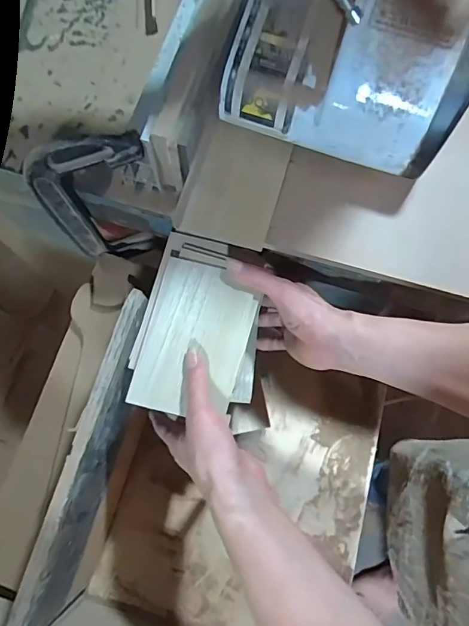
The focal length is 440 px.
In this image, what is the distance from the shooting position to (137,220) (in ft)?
1.790

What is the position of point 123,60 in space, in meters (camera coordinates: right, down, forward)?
(-0.146, -0.331, 0.580)

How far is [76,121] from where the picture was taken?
0.550m

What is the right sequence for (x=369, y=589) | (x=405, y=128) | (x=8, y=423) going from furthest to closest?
(x=8, y=423) → (x=369, y=589) → (x=405, y=128)

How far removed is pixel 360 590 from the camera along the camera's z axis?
112.9cm

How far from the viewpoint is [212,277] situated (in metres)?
0.470

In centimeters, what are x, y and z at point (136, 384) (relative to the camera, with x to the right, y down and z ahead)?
(-9.7, 7.1, 43.6)

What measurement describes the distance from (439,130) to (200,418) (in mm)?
357

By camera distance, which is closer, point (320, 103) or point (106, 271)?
point (320, 103)

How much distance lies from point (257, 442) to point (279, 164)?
386 millimetres

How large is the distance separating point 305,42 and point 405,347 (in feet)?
1.040

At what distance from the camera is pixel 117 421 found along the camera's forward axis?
1.631 ft

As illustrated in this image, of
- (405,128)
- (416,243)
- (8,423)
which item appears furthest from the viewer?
(8,423)

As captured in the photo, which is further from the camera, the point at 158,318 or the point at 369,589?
the point at 369,589

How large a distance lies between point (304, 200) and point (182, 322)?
0.197 m

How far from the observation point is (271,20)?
45.0cm

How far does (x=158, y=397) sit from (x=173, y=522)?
27.4 cm

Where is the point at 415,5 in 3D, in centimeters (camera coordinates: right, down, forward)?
(16.1, -27.3, 39.1)

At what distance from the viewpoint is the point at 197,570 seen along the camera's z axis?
59.6 centimetres

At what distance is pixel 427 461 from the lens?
728 mm

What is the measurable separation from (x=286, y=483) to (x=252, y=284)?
32.4cm

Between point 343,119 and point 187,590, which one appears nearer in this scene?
point 343,119

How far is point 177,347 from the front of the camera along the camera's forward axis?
45.3 cm
